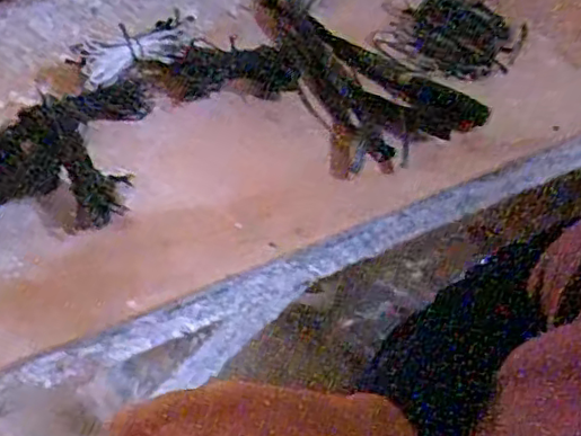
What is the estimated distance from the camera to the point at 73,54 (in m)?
0.739

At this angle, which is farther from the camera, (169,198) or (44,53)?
(44,53)

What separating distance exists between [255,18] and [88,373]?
1.529 ft

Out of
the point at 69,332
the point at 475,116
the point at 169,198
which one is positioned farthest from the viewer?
the point at 475,116

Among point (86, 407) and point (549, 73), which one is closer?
point (86, 407)

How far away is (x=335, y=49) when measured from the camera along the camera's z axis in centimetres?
78.8

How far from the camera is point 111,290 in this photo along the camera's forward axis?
0.622 metres

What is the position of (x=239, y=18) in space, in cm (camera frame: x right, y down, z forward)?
(-6.2, -24.4, 83.7)

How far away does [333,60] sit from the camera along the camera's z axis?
774 millimetres

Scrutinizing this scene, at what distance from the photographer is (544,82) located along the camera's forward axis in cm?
79.2

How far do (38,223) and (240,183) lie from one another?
198 mm

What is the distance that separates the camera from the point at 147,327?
2.130 ft

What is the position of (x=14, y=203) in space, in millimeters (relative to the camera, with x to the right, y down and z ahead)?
(-259, -14, 644)

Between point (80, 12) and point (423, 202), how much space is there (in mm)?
455

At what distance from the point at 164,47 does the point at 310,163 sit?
204mm

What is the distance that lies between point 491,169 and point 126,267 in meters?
0.389

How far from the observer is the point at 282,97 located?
75.2cm

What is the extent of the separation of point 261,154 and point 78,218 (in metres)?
0.197

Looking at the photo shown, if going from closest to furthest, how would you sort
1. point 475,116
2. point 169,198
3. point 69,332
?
point 69,332 < point 169,198 < point 475,116

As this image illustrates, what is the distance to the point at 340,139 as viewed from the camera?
0.741 meters

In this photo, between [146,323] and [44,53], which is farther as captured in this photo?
[44,53]

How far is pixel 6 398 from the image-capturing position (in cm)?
61.3

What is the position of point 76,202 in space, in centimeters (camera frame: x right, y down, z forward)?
(-20.4, -1.5, 65.4)
